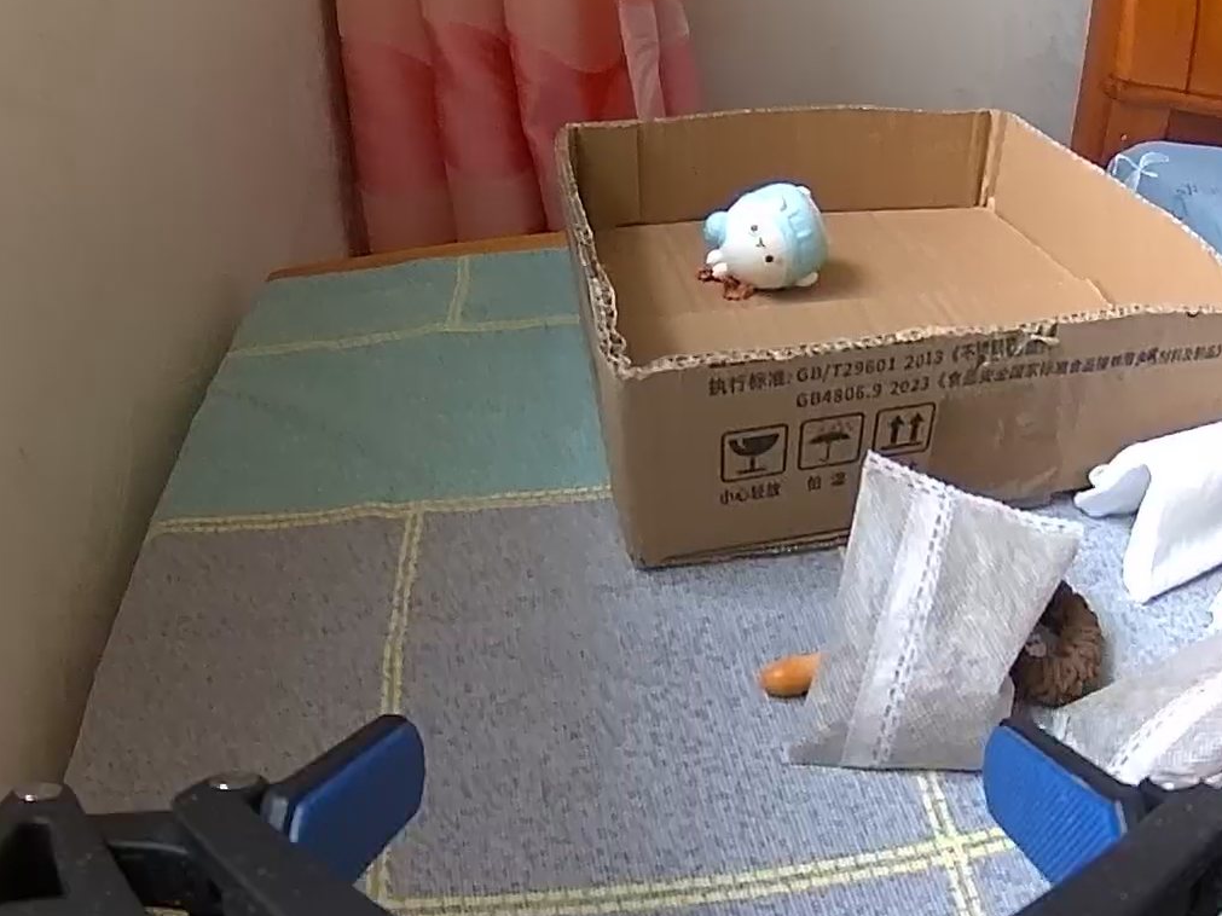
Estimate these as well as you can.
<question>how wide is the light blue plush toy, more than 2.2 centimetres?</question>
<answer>Yes.</answer>
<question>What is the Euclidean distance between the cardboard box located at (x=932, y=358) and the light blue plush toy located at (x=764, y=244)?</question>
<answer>14.0 centimetres.</answer>
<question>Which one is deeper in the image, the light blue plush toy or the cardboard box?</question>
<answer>The light blue plush toy.</answer>
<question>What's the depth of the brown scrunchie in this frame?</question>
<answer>23.9 centimetres.</answer>
